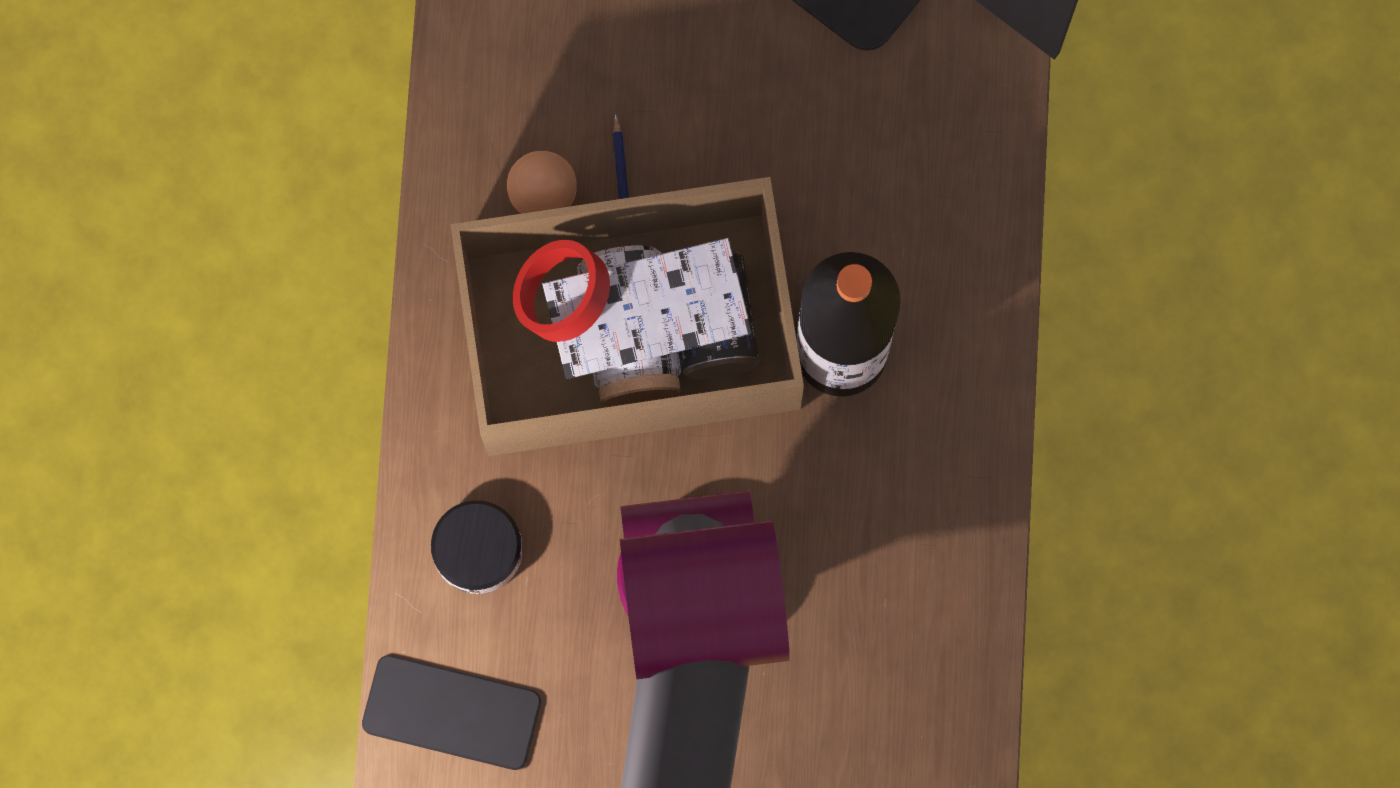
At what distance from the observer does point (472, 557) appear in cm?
327.2

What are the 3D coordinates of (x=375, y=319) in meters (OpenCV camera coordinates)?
(-0.395, -0.091, 4.260)

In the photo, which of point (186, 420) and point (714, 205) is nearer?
point (714, 205)

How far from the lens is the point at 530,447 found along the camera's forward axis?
3.313m

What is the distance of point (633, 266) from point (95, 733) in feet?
4.108

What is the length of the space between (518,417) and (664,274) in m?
0.212

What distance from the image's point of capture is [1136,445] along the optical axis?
4228mm

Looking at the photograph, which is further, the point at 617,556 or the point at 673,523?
the point at 617,556

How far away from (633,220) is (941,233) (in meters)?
0.301

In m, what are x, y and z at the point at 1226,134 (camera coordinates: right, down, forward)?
(0.647, -0.319, 4.299)

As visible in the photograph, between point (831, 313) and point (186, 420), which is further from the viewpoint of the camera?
point (186, 420)

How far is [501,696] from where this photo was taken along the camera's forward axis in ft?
10.744

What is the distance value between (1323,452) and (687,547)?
1.771 m

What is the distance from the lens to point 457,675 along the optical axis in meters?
3.278

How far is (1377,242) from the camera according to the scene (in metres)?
4.274

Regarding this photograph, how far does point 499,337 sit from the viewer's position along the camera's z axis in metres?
3.343

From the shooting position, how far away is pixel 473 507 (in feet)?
10.763

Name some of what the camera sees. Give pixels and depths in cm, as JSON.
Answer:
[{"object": "bottle", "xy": [846, 323], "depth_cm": 307.9}, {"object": "can", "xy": [476, 547], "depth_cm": 327.4}]
